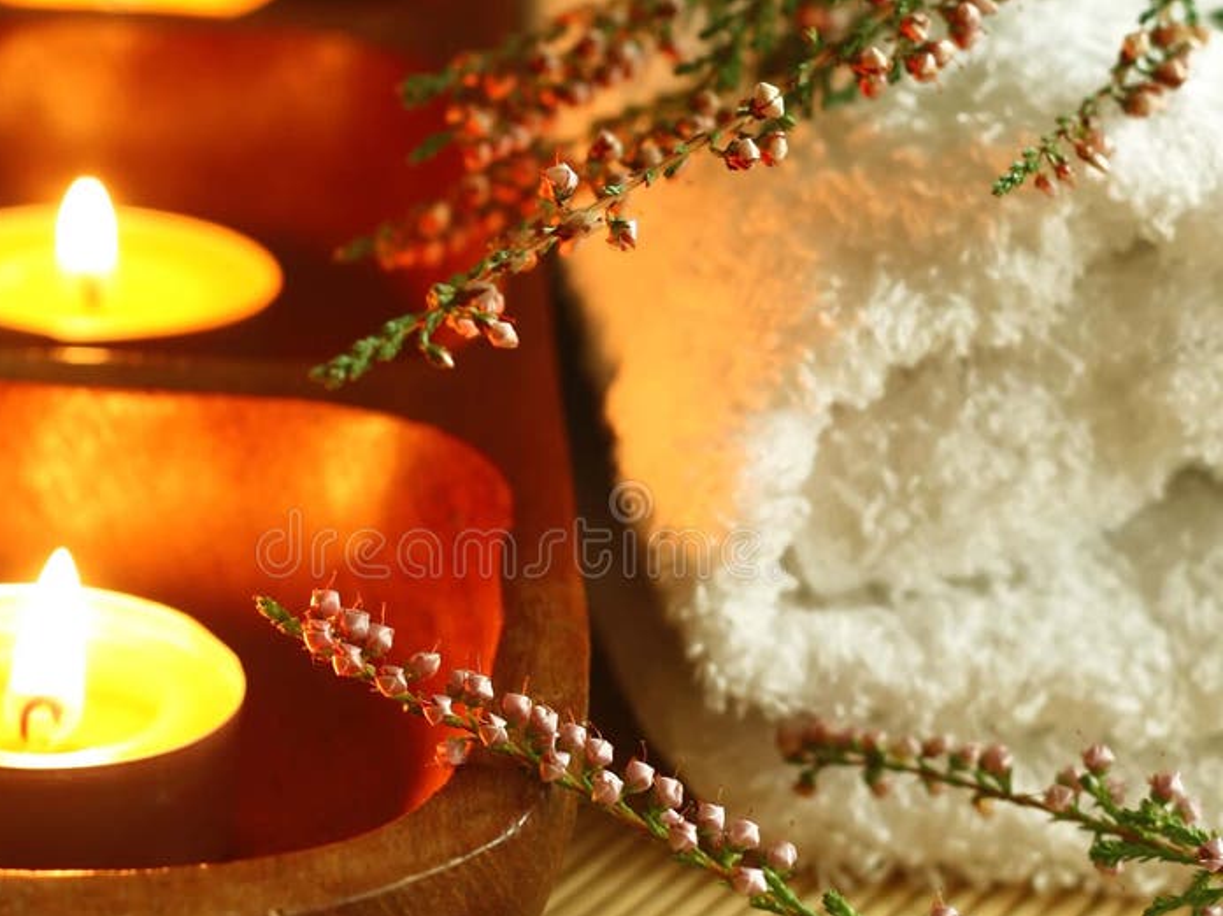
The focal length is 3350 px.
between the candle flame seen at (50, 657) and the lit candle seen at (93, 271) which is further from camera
lit candle
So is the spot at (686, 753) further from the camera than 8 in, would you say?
yep
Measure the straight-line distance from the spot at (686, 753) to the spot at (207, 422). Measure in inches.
2.0
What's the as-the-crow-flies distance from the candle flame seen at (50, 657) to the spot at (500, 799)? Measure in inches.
1.9
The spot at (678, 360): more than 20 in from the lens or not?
nope
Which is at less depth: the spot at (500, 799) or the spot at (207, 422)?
spot at (500, 799)
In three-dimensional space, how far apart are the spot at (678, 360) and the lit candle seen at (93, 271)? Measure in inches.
2.9
